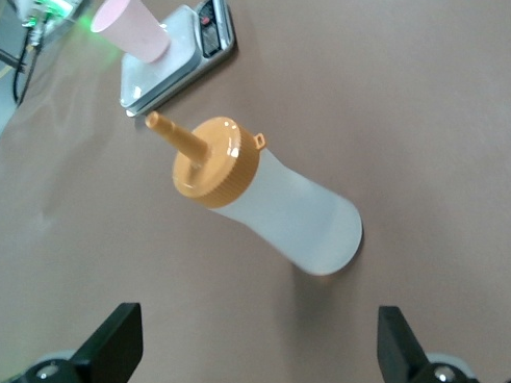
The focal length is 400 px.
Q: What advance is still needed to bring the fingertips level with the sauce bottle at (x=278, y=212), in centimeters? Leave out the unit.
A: 9
